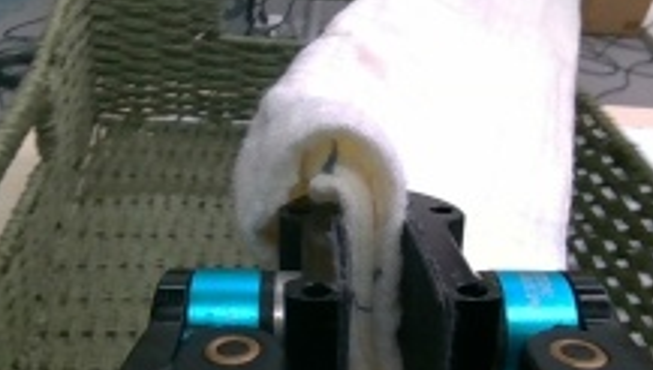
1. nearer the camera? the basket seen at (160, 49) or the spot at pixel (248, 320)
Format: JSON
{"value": "spot at pixel (248, 320)"}
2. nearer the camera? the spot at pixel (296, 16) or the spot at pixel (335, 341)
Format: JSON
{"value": "spot at pixel (335, 341)"}
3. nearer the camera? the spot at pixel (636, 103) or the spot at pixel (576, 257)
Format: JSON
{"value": "spot at pixel (576, 257)"}
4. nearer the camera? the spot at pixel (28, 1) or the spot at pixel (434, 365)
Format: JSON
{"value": "spot at pixel (434, 365)"}
